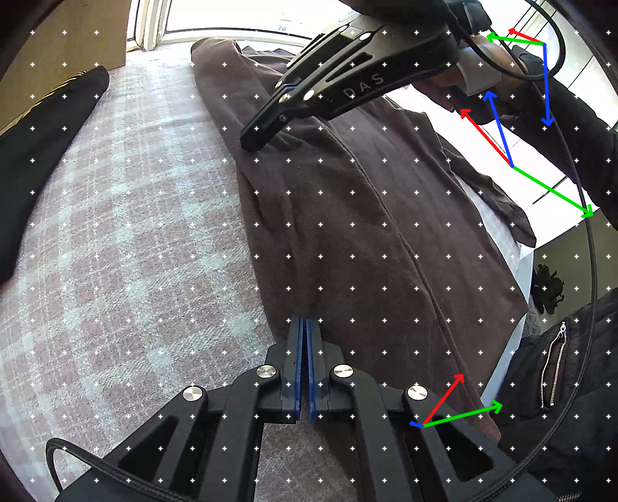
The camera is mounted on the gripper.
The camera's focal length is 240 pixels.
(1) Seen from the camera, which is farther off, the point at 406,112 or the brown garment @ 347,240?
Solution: The point at 406,112.
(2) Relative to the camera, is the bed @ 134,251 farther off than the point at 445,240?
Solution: Nope.
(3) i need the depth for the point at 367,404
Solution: 6.0 centimetres.
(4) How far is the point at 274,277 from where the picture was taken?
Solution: 13.0 centimetres.
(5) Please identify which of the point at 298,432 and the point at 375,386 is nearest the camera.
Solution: The point at 375,386.
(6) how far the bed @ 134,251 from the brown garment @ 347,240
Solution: 12.6 centimetres.
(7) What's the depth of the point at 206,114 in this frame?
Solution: 17.4 centimetres.
